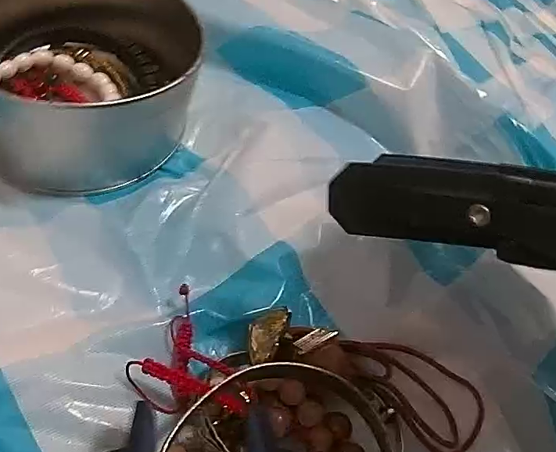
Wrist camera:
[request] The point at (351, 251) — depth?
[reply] Depth: 19.3 cm.
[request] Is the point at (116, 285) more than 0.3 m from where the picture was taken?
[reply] No
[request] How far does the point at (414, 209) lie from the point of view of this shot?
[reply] Maybe 11.6 cm.
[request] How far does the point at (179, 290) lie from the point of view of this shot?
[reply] About 16.1 cm.
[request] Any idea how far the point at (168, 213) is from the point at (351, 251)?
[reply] The distance is about 7.3 cm.
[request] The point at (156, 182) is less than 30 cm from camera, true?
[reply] Yes
